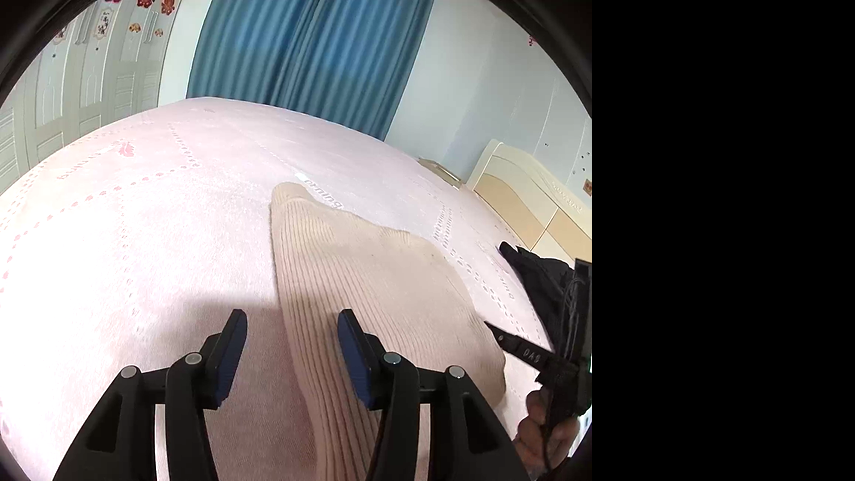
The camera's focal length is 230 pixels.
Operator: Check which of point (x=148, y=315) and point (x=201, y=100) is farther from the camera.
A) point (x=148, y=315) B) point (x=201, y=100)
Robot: B
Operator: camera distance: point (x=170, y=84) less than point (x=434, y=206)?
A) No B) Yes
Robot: A
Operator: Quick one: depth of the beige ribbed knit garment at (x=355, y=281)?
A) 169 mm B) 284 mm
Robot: A
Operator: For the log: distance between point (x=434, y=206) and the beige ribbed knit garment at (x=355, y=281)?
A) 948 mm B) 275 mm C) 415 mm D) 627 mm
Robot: D
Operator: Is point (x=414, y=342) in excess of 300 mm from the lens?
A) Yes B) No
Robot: B
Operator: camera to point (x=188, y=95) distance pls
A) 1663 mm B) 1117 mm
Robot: A
